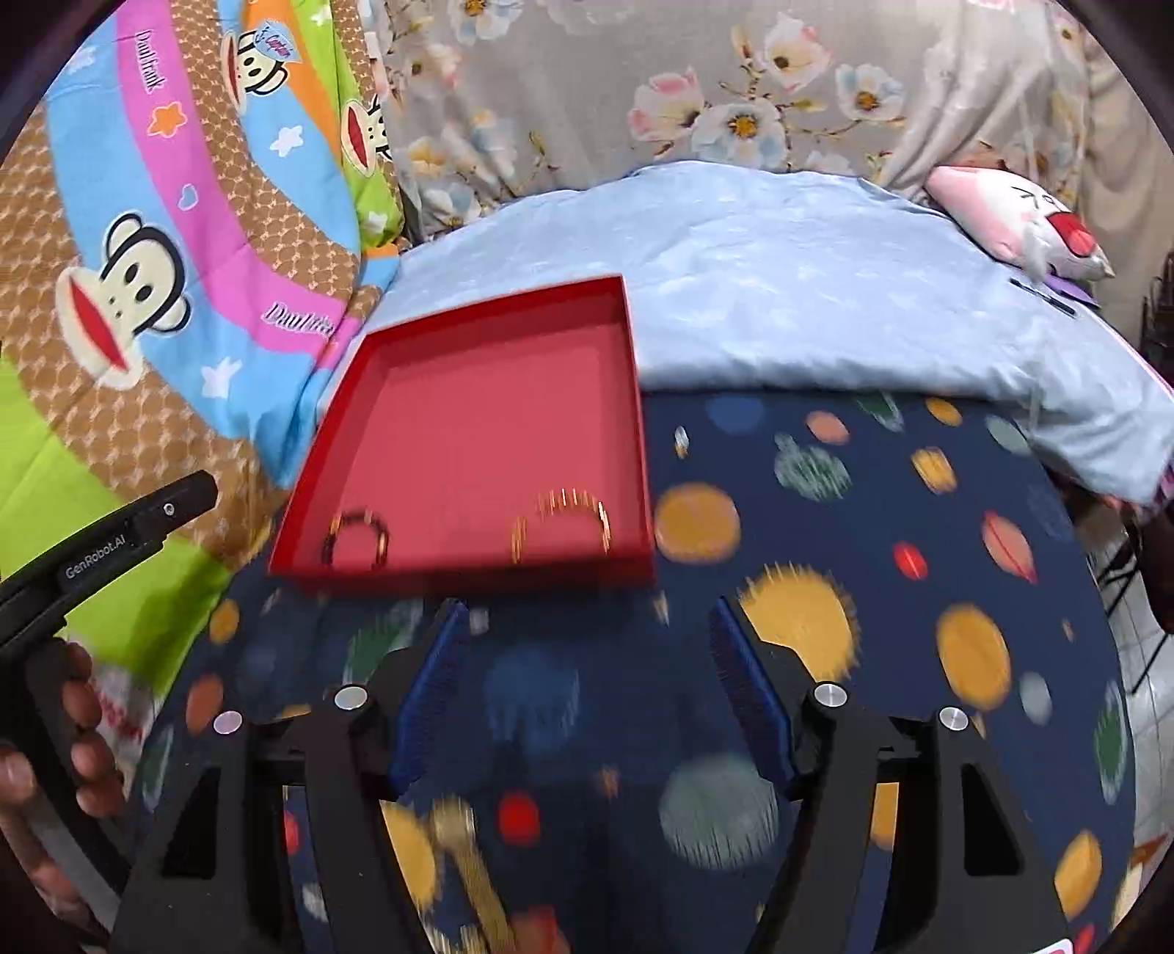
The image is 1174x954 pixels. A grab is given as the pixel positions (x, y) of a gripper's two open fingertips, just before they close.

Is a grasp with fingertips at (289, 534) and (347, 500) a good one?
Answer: Yes

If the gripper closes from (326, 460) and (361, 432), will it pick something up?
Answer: No

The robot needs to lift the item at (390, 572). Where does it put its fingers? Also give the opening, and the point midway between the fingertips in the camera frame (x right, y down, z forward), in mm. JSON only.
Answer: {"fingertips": [[380, 627], [389, 556]], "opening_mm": 47, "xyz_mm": [-122, 58, 247]}

